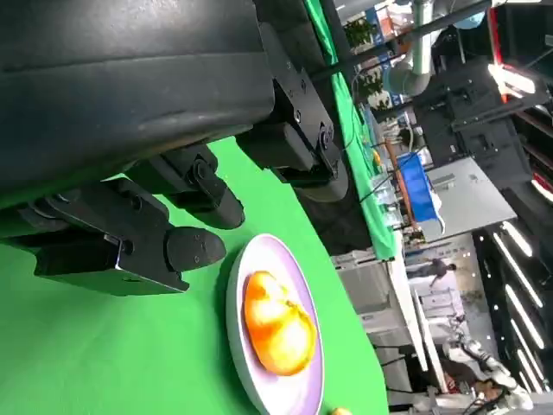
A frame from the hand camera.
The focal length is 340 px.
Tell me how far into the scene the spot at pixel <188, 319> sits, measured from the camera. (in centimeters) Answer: Looks like 25.7 cm.
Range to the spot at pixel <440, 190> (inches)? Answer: 64.5 in.
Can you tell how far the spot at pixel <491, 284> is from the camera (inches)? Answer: About 226.5 in.
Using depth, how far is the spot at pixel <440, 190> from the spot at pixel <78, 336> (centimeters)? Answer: About 171.1 cm apart.
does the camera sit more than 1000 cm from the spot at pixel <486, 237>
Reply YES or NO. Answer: NO
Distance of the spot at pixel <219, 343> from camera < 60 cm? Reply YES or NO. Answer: YES
